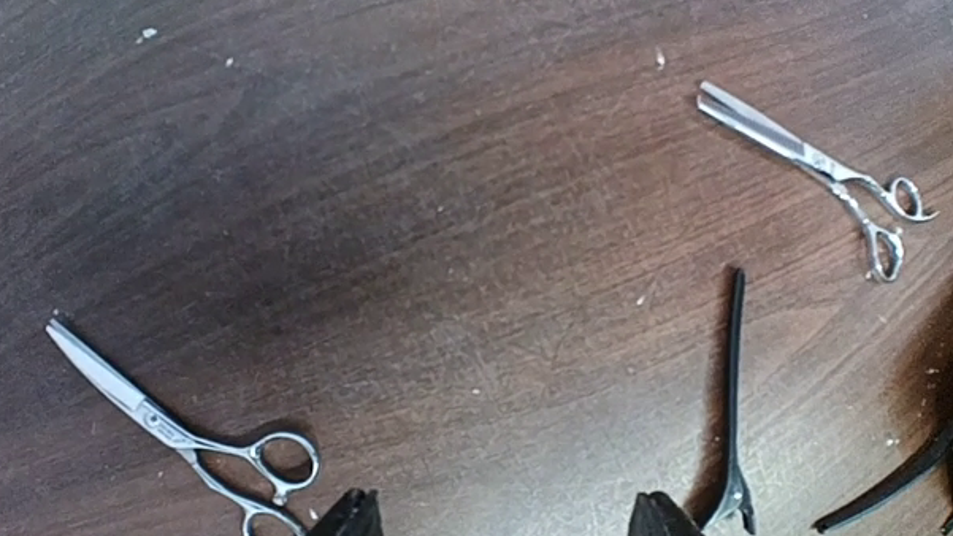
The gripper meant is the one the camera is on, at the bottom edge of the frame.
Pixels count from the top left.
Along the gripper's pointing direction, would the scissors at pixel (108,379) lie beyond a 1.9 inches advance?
yep
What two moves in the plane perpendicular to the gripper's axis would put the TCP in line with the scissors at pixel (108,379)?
left: 6.8 inches; down: 1.7 inches
